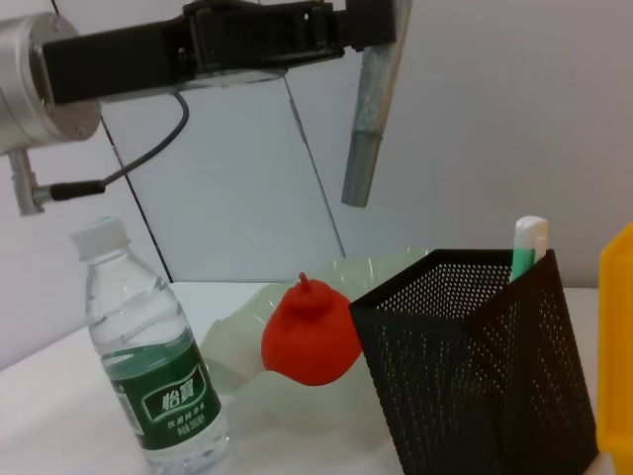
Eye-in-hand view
Between the holder near (474,376) and the spot at (366,244), the one closer to the camera is the holder near (474,376).
The camera sees the spot at (57,310) at a depth of 33.5 inches.
The holder near (474,376) and the spot at (57,310) sit about 29.4 inches from each other.
Between the spot at (585,146) and the spot at (504,360), the lens is nearest to the spot at (504,360).
